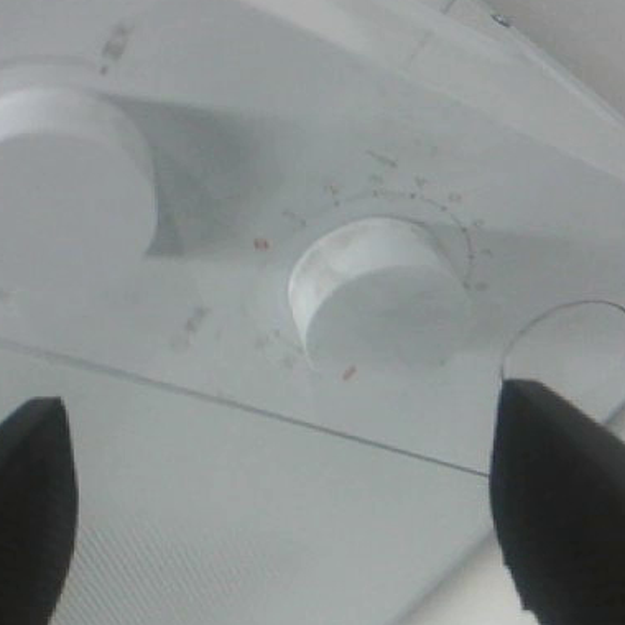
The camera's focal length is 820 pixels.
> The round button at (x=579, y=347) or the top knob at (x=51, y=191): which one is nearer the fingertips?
top knob
